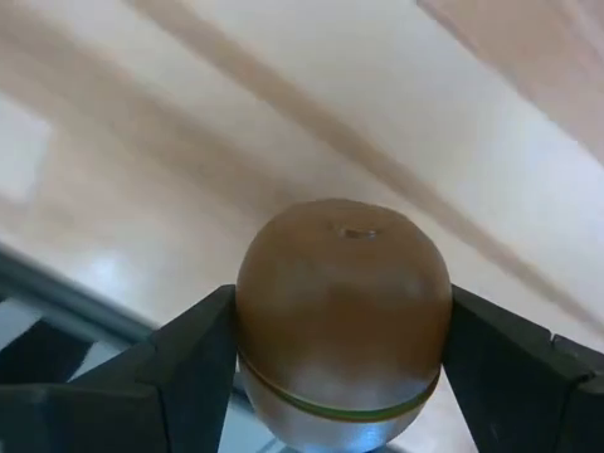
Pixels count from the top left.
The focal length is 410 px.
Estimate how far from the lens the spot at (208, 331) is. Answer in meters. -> I'd say 0.078 m.
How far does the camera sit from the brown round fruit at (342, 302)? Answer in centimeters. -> 8.3 cm from the camera.
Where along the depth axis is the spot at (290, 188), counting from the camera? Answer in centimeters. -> I'd say 13.0 cm.
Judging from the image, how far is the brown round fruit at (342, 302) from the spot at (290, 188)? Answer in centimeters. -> I'd say 5.6 cm.
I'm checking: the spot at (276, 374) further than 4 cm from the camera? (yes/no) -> Yes
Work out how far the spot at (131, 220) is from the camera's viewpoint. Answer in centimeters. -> Around 13.7 cm.
